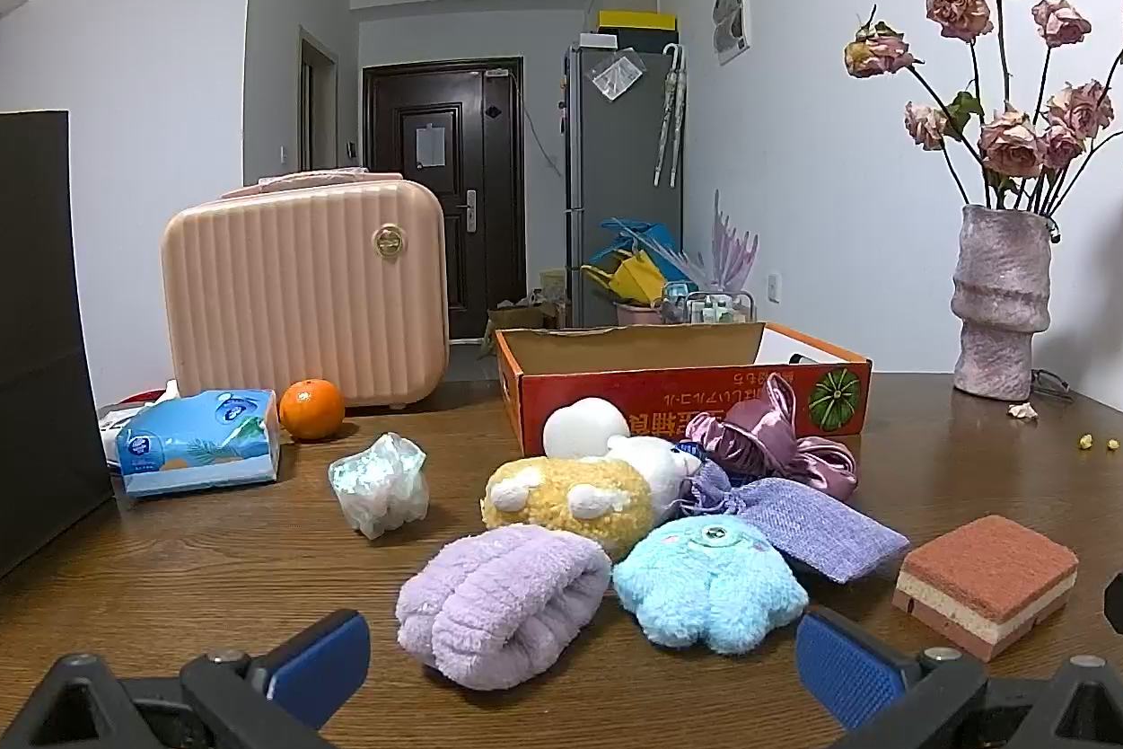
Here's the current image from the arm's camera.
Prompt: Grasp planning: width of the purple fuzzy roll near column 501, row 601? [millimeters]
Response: About 70 mm.

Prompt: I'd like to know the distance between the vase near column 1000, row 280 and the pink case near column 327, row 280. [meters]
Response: My estimate is 0.751 m.

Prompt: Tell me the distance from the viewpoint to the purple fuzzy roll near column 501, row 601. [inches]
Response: The camera is 10.7 in from the purple fuzzy roll near column 501, row 601.

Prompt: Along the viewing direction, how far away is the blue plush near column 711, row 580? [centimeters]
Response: 31.0 cm from the camera.

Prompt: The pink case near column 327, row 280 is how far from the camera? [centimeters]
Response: It's 61.1 cm away.

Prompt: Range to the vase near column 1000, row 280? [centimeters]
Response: 67.3 cm.

